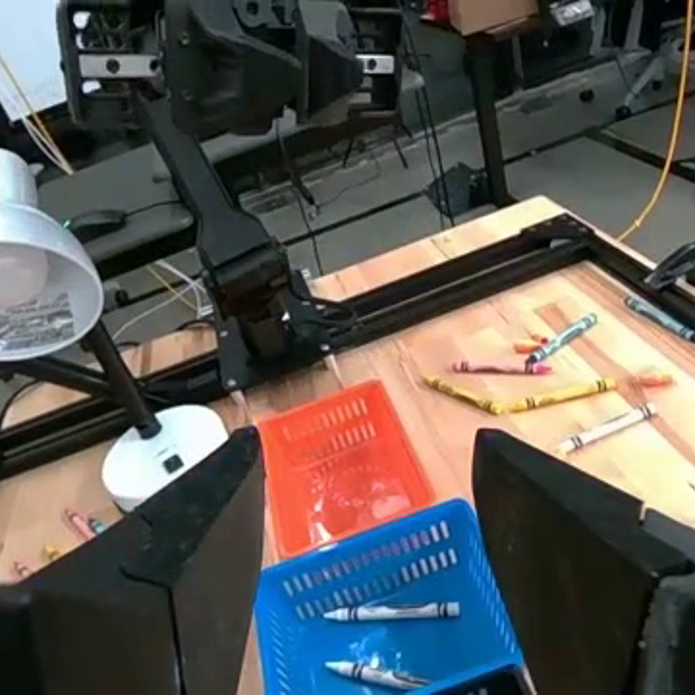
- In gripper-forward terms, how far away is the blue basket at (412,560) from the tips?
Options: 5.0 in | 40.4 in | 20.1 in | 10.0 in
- 10.0 in
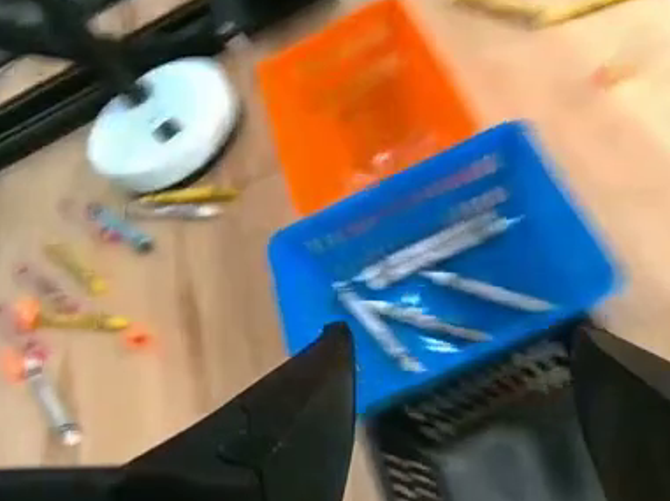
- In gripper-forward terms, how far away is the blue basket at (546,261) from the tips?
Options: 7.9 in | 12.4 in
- 7.9 in
